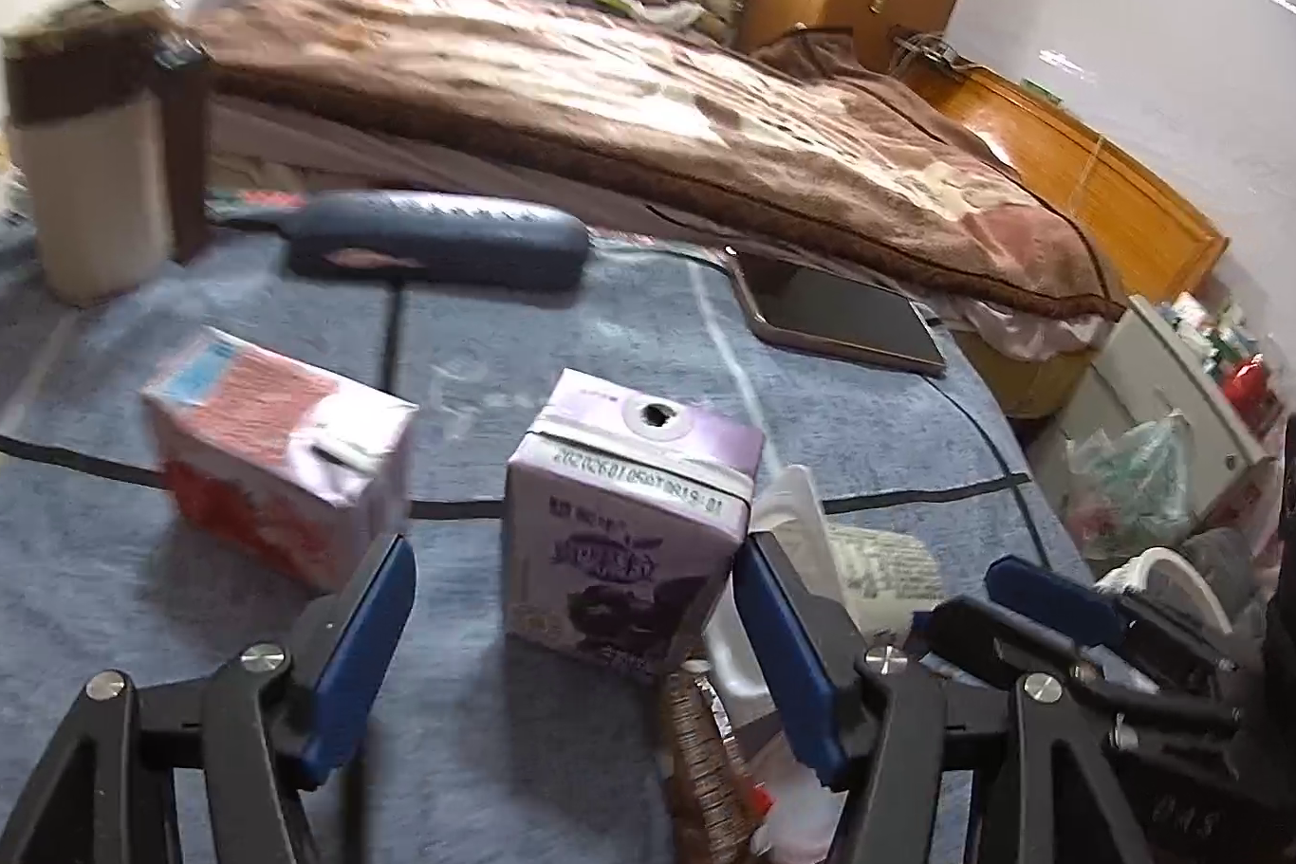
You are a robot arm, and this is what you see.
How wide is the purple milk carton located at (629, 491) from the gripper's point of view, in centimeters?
4.8 centimeters.

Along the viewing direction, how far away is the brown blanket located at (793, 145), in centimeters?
88.0 centimeters.

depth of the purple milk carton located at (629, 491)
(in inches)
4.4 inches.

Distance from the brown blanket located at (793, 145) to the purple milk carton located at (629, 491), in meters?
0.956 meters.

